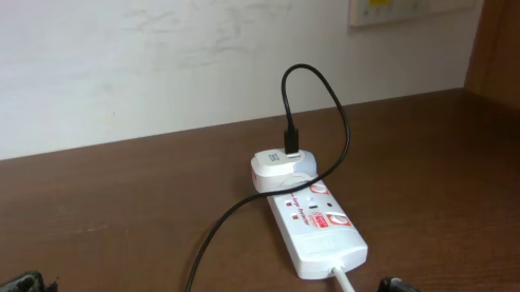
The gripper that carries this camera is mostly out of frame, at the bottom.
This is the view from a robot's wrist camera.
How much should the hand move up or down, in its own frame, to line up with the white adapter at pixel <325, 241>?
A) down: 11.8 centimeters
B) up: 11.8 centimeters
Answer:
A
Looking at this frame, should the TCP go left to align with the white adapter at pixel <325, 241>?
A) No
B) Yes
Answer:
A
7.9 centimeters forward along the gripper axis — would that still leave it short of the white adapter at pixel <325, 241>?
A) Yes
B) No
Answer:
A
